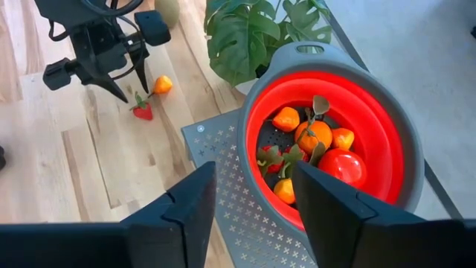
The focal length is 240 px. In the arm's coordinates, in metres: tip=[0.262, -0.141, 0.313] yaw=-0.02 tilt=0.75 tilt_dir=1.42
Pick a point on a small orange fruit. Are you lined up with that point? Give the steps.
Small orange fruit: at (283, 188)
Spot straight below the gripper: (226, 208)
Gap right in the picture ≈ 0.060 m
Gap up in the picture ≈ 0.019 m
Picture right, in the arm's axes = (cos(yaw), sin(yaw)) = (cos(-0.02), sin(-0.02)) = (1.000, -0.020)
Picture up, in the arm's axes = (-sin(yaw), cos(yaw)) = (0.020, 1.000)
Move = gap right · picture right + gap up · picture up = 0.060 · (1.000, -0.020) + 0.019 · (0.020, 1.000) = (0.060, 0.018) m
New position = tip + move = (0.262, -0.141) + (0.060, 0.018) = (0.322, -0.123) m
Length of the move = √(0.060² + 0.018²) = 0.063 m
Lined up (within 0.02 m)? 0.063 ≥ 0.02, so no
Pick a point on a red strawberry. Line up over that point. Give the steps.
Red strawberry: at (275, 167)
Spot straight below the gripper: (226, 208)
Gap right in the picture ≈ 0.052 m
Gap up in the picture ≈ 0.042 m
Picture right, in the arm's axes = (cos(yaw), sin(yaw)) = (cos(-0.02), sin(-0.02)) = (1.000, -0.020)
Picture up, in the arm's axes = (-sin(yaw), cos(yaw)) = (0.020, 1.000)
Move = gap right · picture right + gap up · picture up = 0.052 · (1.000, -0.020) + 0.042 · (0.020, 1.000) = (0.053, 0.041) m
New position = tip + move = (0.262, -0.141) + (0.053, 0.041) = (0.315, -0.100) m
Length of the move = √(0.053² + 0.041²) = 0.067 m
Lined up to begin with (within 0.02 m)? 0.067 ≥ 0.02, so no
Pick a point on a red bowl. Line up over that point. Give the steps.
Red bowl: at (358, 112)
Spot straight below the gripper: (226, 208)
Gap right in the picture ≈ 0.158 m
Gap up in the picture ≈ 0.113 m
Picture right, in the arm's axes = (cos(yaw), sin(yaw)) = (cos(-0.02), sin(-0.02)) = (1.000, -0.020)
Picture up, in the arm's axes = (-sin(yaw), cos(yaw)) = (0.020, 1.000)
Move = gap right · picture right + gap up · picture up = 0.158 · (1.000, -0.020) + 0.113 · (0.020, 1.000) = (0.160, 0.110) m
New position = tip + move = (0.262, -0.141) + (0.160, 0.110) = (0.422, -0.031) m
Length of the move = √(0.160² + 0.110²) = 0.194 m
Lined up to begin with (within 0.02 m)? 0.194 ≥ 0.02, so no
